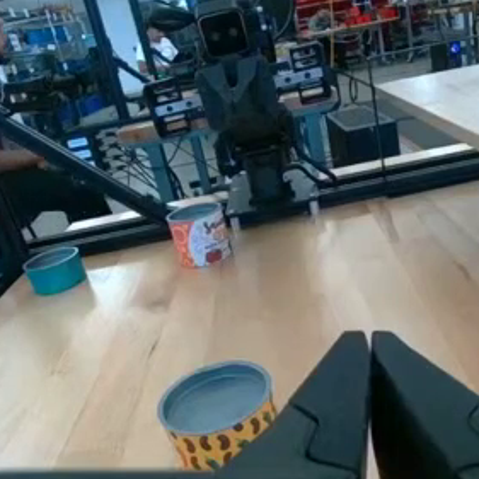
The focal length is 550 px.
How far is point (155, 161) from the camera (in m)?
2.04
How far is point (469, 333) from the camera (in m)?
0.42
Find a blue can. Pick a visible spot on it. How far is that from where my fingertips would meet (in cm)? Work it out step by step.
Where the fingertips would meet: at (370, 362), depth ≈ 10.9 cm
Blue can: at (53, 266), depth ≈ 63.8 cm
Forward = object depth − fingertip depth = 63.8 − 10.9 = 52.9 cm
Right of the fingertips ≈ -31.9 cm
Down from the fingertips ≈ -2.1 cm
Straight-line distance = √(forward² + right² + down²) = √(52.9² + (-31.9)² + (-2.1)²) = 61.8 cm
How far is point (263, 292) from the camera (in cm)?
54.9
